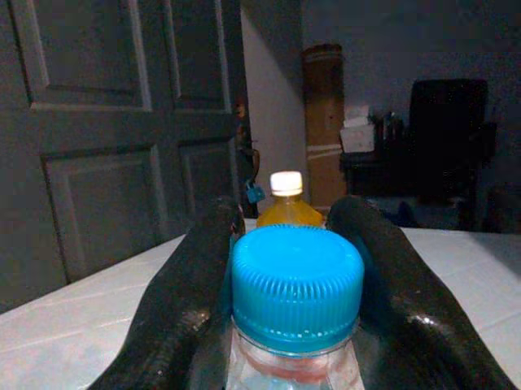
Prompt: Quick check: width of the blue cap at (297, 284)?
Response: 2.6 cm.

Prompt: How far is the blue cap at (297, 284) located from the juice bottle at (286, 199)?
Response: 25.0 cm.

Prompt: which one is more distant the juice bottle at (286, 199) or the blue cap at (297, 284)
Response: The juice bottle.

